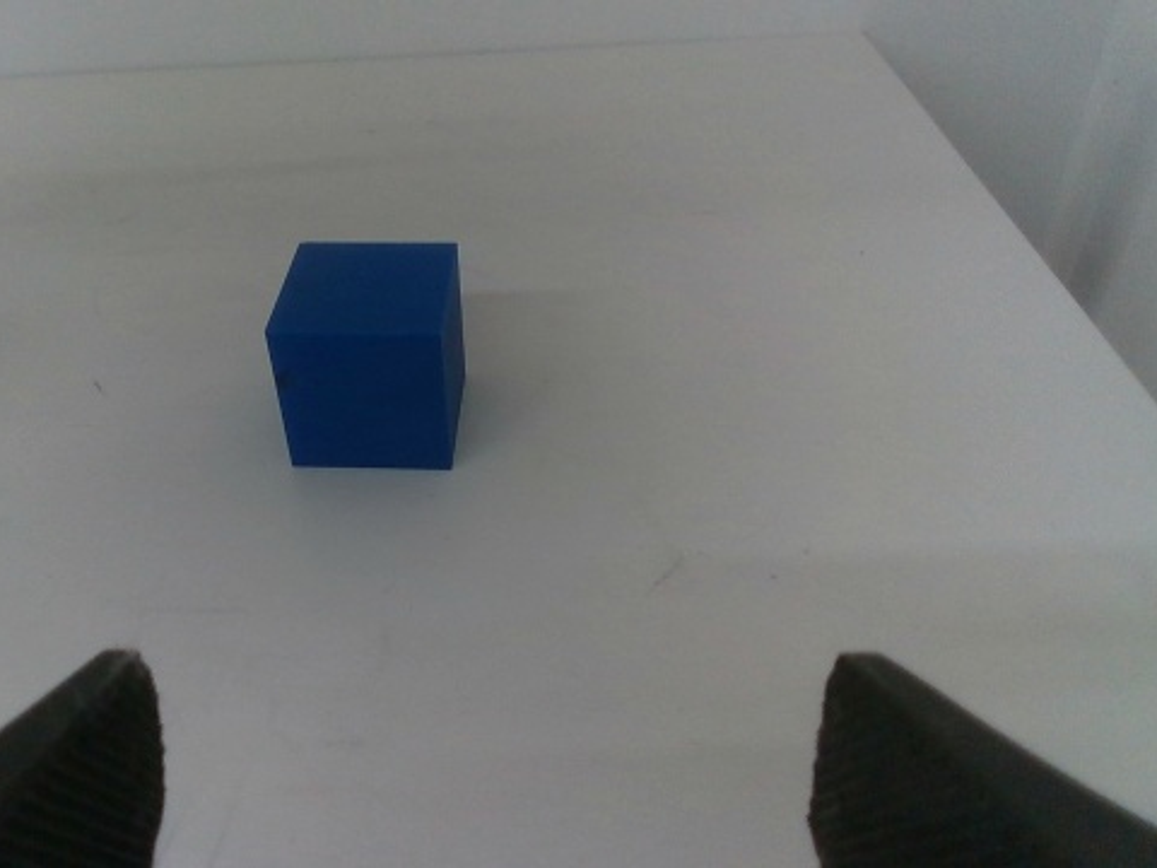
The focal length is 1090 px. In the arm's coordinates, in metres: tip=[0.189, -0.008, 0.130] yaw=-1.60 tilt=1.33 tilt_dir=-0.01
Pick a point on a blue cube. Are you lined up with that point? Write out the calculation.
Blue cube: at (365, 355)
Where the gripper would land, going straight down: below the picture
Offset right in the picture ~ -0.031 m
Offset up in the picture ~ 0.191 m
Picture right, in the arm's axes = (cos(yaw), sin(yaw)) = (cos(-1.60), sin(-1.60)) = (-0.029, -1.000)
Picture up, in the arm's axes = (-sin(yaw), cos(yaw)) = (1.000, -0.029)
Move = offset right * picture right + offset up * picture up = -0.031 * (-0.029, -1.000) + 0.191 * (1.000, -0.029) = (0.192, 0.025) m
Goal = tip + move = (0.189, -0.008) + (0.192, 0.025) = (0.381, 0.017) m
Length of the move = sqrt(0.192**2 + 0.025**2) = 0.194 m
Lined up (within 0.02 m)? 0.194 >= 0.02, so no
